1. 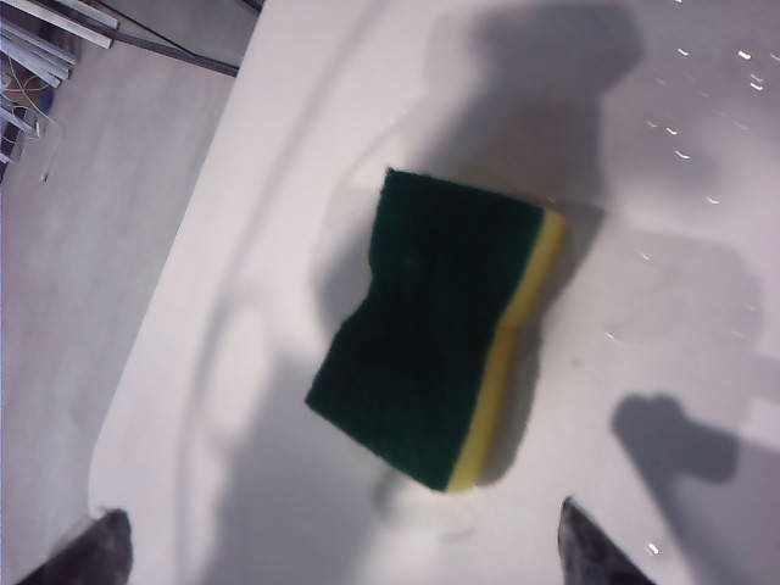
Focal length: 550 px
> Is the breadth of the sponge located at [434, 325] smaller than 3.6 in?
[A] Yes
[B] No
[A] Yes
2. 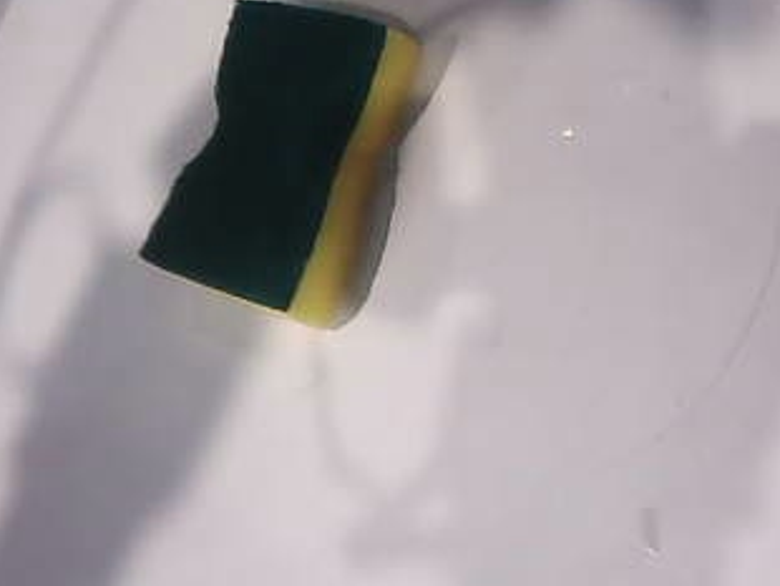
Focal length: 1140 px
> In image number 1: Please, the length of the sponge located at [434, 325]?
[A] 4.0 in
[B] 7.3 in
[A] 4.0 in
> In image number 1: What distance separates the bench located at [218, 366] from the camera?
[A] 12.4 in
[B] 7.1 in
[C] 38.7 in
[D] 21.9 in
[A] 12.4 in
